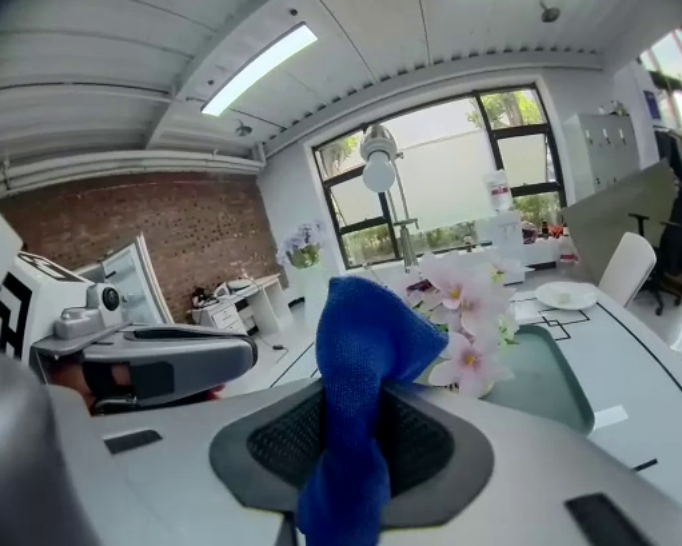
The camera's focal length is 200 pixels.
Prompt: depth check: the spot at pixel (409, 103) vs the spot at pixel (268, 211), which is farther
Response: the spot at pixel (268, 211)

Prompt: Report the depth value at the spot at pixel (234, 124). Use m. No need to be exact.
Response: 2.2 meters

Prompt: Give me the range from the camera to the spot at pixel (386, 255). Use m. No need to be exact.
Response: 3.2 meters

Prompt: Work out how far the spot at pixel (393, 216) is from the camera's viewpoint. Use m. No need to be exact.
Response: 3.0 meters

